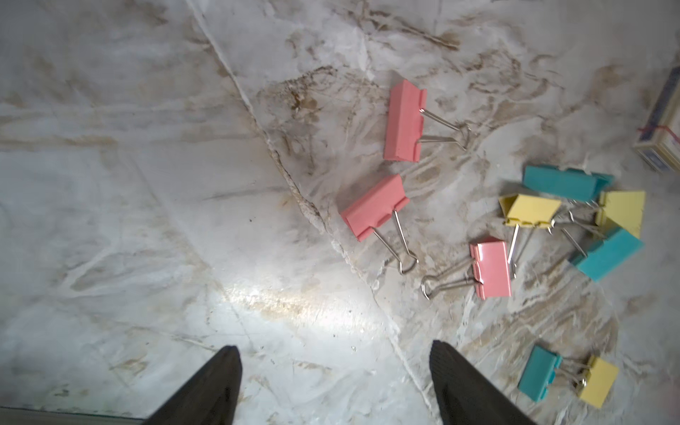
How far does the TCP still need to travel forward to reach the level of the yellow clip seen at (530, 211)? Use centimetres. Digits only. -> 13.2
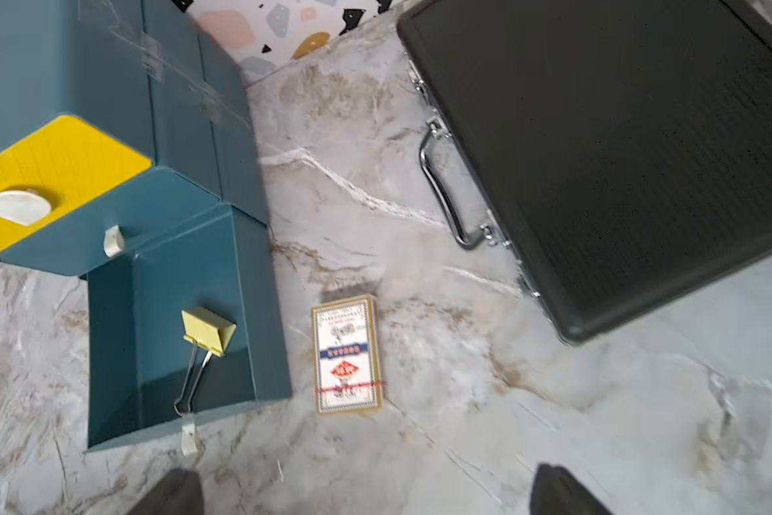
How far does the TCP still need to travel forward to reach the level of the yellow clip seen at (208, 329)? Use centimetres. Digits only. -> 28.8
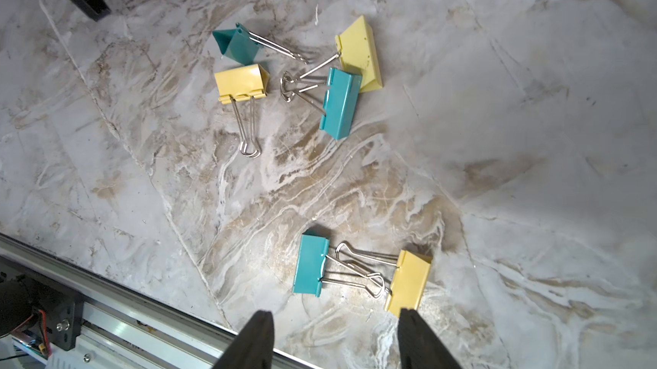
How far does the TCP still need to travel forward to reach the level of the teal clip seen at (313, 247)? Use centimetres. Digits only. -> 11.5
